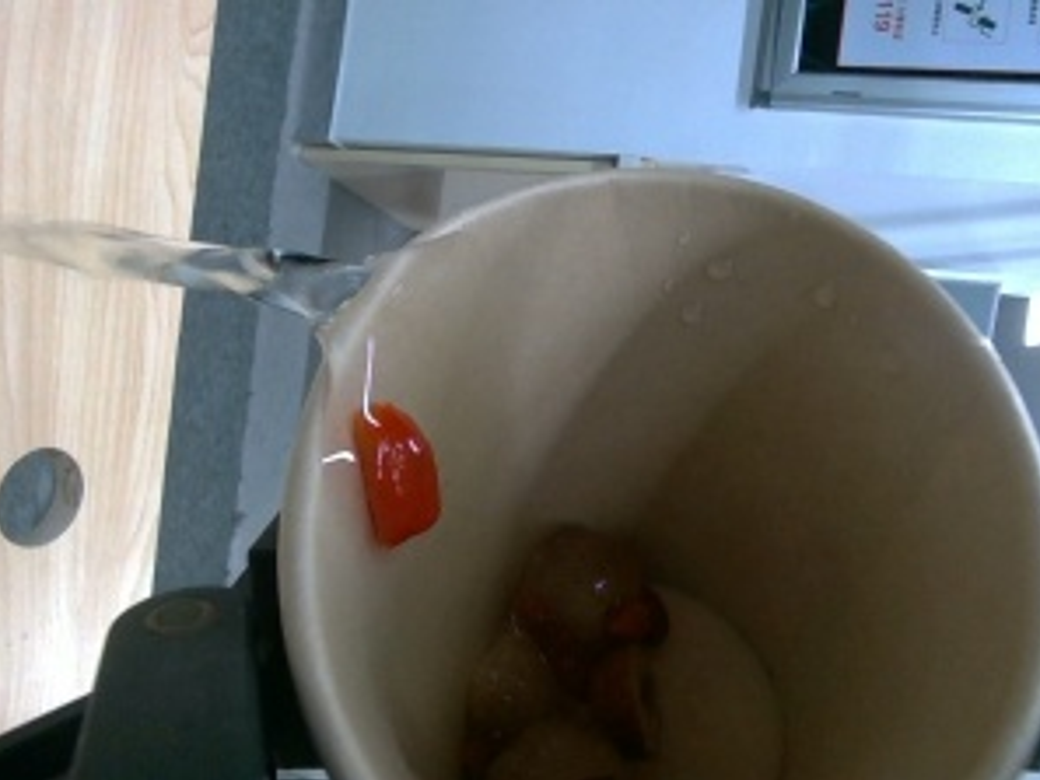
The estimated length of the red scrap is 0.016m.
